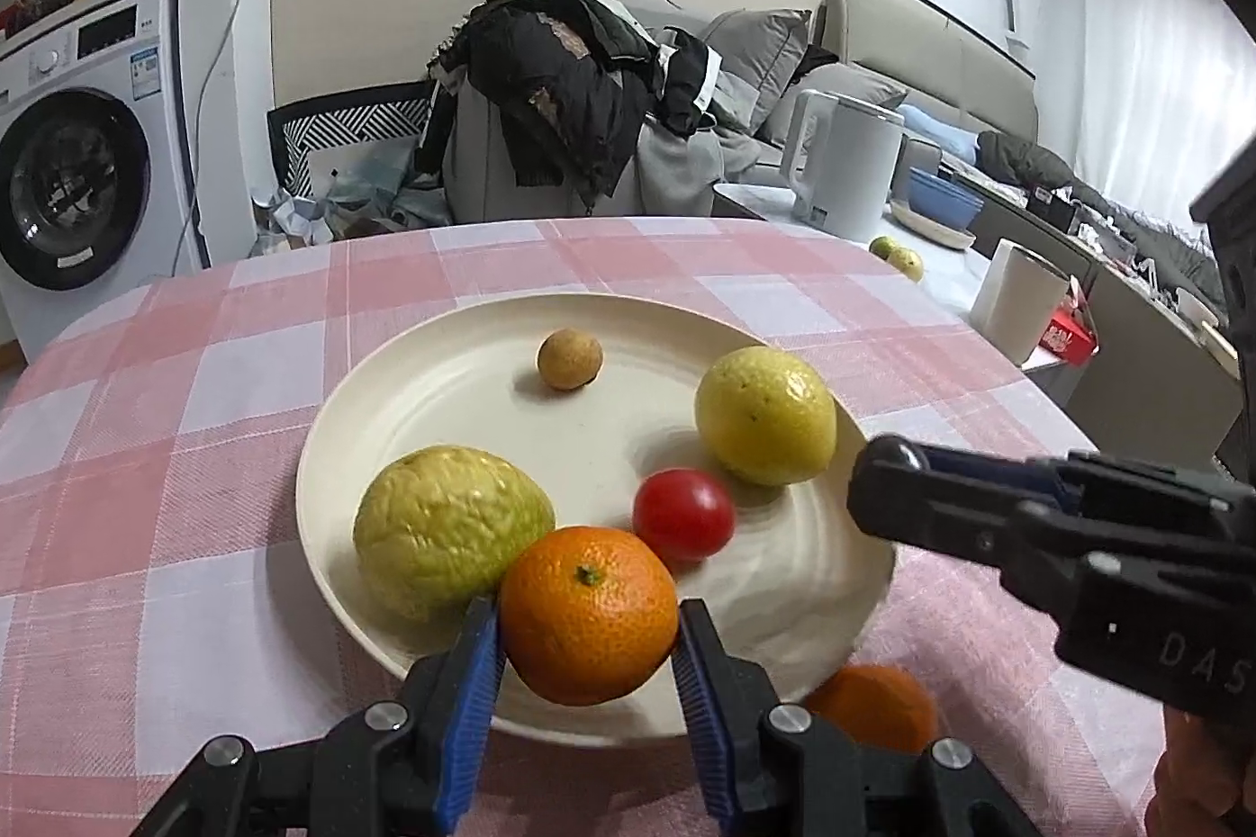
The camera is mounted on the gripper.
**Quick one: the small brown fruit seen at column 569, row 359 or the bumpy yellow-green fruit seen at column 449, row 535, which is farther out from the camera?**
The small brown fruit

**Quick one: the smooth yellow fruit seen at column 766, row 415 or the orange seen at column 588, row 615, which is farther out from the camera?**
The smooth yellow fruit

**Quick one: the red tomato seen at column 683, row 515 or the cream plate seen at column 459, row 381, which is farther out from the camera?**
The cream plate

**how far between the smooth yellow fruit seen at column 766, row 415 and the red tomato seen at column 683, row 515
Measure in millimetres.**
44 mm

